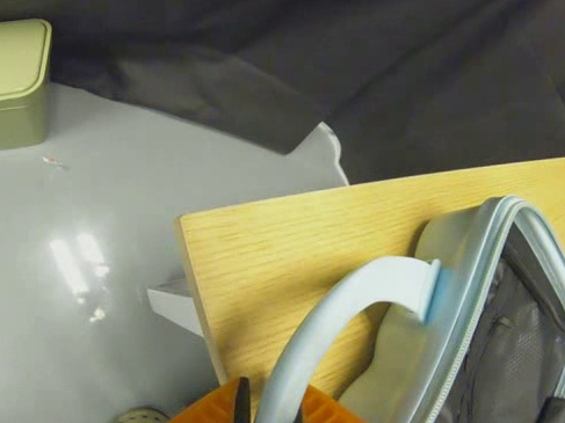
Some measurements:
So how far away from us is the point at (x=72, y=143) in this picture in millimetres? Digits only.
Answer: 656
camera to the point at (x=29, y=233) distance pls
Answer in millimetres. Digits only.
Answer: 587
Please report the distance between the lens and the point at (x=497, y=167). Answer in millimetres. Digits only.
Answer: 291
